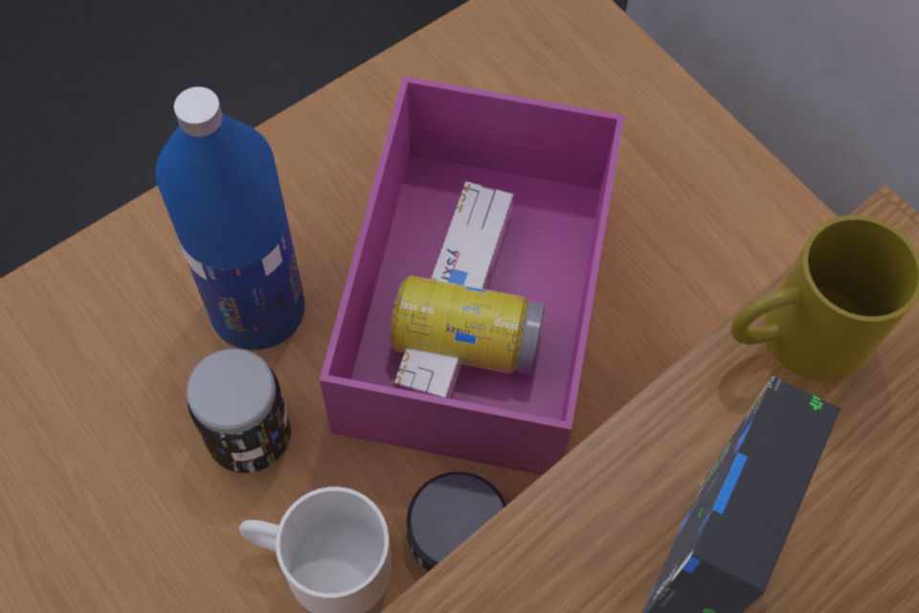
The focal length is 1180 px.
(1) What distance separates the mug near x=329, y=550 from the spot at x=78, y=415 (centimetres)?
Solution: 25.6 cm
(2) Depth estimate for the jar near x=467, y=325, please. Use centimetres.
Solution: 100.6 cm
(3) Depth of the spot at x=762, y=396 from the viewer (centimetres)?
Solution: 57.1 cm
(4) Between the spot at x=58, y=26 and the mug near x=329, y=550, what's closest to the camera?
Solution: the mug near x=329, y=550
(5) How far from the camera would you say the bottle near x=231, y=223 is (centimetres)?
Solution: 86.8 cm
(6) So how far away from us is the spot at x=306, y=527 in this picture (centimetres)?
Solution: 98.0 cm
